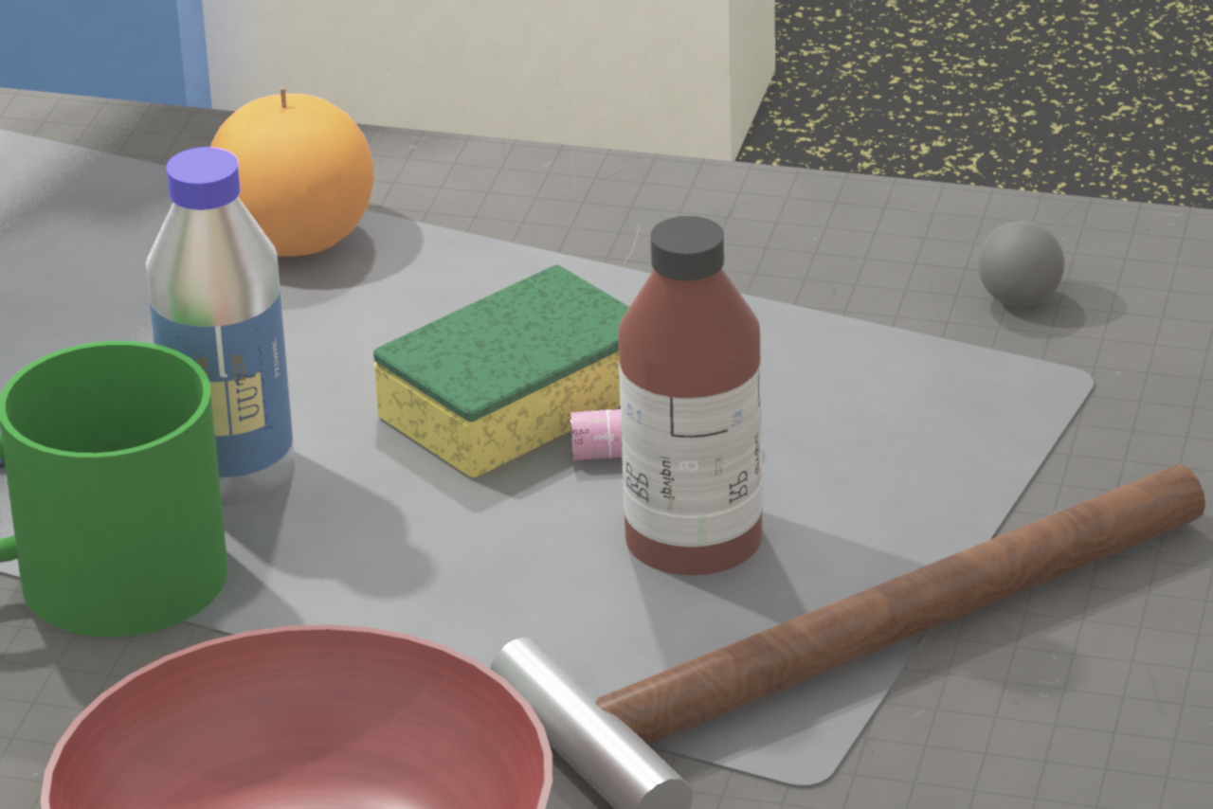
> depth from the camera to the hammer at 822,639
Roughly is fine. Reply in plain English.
It's 1.7 metres away.
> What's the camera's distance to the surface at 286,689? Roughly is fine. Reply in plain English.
The camera is 1.6 metres from the surface at 286,689.
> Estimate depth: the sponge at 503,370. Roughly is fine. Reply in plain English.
It's about 1.8 metres away.
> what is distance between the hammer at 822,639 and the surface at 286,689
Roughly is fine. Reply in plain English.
It's about 0.2 metres.
